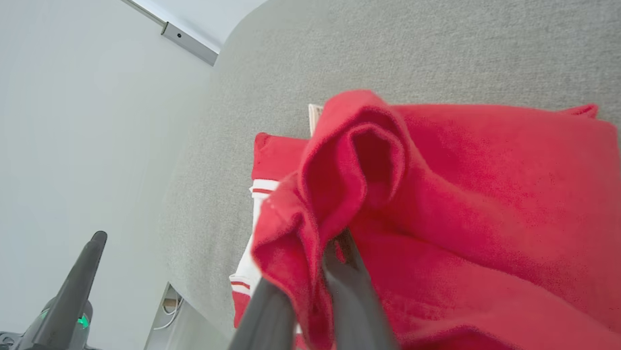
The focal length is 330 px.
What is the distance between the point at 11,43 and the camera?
73.8cm

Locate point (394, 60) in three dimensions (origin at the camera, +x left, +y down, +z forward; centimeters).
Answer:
(-6.5, -8.8, 25.7)

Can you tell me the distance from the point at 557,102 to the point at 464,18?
0.095m

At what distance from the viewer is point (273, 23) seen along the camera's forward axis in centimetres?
49.6

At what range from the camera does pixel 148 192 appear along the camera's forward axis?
93.5 centimetres

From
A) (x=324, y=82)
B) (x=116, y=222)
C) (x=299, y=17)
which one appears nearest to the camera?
(x=324, y=82)

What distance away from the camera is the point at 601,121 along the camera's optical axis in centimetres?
14.0

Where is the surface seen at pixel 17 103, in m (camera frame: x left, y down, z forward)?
(0.663, -0.161, 0.766)

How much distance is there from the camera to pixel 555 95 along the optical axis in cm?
16.1

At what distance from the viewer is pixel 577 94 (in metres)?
0.153

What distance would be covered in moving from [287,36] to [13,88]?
0.713 metres

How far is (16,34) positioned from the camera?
74.0cm

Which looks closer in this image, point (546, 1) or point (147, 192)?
point (546, 1)

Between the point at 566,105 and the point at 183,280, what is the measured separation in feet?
1.430

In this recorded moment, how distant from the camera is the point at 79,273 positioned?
300 millimetres

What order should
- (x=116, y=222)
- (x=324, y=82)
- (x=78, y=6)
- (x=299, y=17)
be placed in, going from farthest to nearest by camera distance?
(x=116, y=222) → (x=78, y=6) → (x=299, y=17) → (x=324, y=82)

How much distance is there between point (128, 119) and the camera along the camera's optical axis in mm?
898

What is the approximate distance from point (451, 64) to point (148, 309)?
106.0 cm

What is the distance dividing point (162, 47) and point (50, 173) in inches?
16.49

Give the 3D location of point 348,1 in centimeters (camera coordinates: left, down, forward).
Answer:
(-4.0, -18.0, 34.7)

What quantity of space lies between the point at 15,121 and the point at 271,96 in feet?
2.363

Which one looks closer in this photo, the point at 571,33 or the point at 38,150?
the point at 571,33

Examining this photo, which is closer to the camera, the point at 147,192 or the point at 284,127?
the point at 284,127
